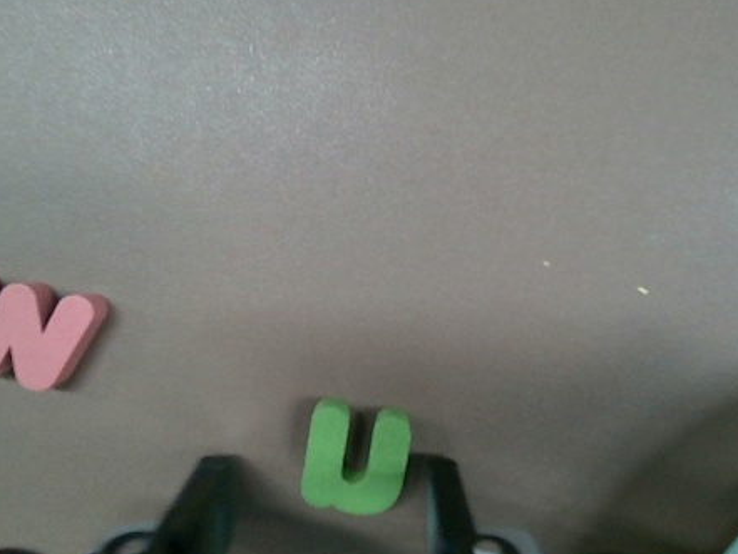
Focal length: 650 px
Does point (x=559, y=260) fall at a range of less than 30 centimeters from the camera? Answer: yes
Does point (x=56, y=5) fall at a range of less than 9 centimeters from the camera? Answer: no
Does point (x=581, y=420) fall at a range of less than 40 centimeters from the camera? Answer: yes
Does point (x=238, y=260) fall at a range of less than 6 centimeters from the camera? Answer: no
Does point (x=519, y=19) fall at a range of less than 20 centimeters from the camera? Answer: yes
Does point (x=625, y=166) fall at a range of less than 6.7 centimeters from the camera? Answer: no
